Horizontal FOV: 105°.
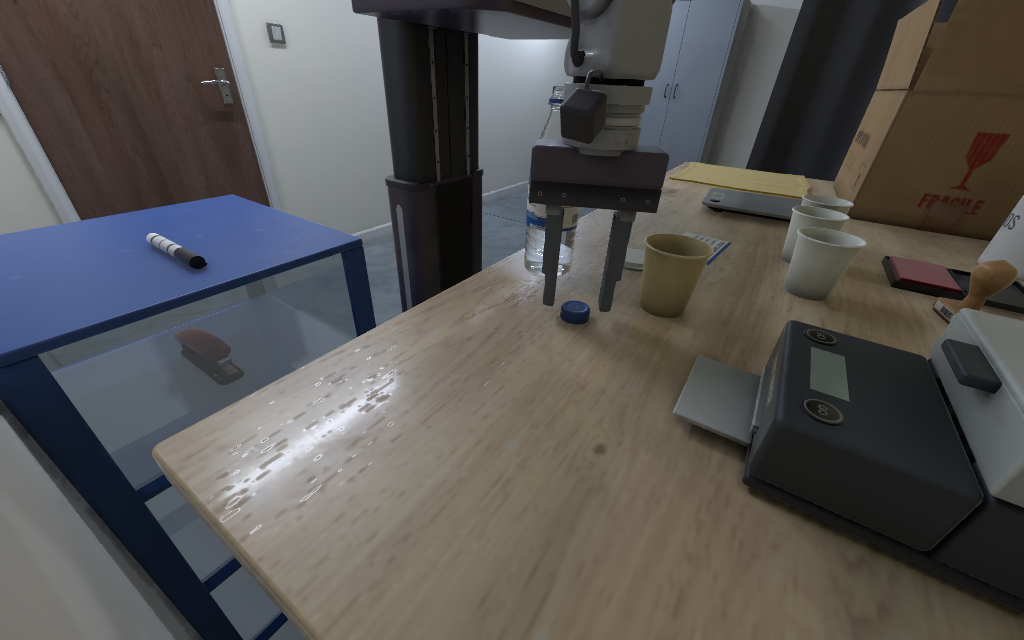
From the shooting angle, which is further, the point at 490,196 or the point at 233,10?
the point at 490,196

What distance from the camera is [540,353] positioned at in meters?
0.371

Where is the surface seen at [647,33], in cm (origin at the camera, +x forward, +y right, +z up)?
(27.9, 9.5, 20.1)

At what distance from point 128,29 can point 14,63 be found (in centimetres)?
40.0

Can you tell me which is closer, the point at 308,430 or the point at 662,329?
the point at 308,430

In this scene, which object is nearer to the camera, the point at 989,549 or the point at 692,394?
the point at 989,549

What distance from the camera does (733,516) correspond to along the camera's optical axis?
23.8 cm

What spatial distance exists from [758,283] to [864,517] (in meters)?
0.369

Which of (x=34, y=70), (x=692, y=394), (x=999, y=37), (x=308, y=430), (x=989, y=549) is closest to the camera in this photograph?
(x=989, y=549)

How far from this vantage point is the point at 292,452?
0.865 feet

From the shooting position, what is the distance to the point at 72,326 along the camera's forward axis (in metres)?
0.376

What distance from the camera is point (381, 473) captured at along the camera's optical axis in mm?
253

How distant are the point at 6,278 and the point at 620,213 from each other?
681mm

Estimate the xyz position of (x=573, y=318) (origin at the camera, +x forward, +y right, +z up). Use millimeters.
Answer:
(414, 64, 2)

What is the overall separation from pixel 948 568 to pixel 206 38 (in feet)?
8.945

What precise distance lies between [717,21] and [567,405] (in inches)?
184.44

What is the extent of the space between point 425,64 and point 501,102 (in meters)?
3.361

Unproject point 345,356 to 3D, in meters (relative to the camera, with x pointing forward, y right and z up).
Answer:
(0.354, -0.149, -0.033)

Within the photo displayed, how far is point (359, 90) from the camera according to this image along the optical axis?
2.532 m

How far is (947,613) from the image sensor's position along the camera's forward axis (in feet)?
0.648

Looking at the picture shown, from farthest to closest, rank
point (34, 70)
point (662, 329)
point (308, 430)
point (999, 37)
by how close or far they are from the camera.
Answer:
point (34, 70), point (999, 37), point (662, 329), point (308, 430)

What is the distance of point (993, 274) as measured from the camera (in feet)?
1.354

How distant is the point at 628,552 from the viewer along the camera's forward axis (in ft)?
0.711
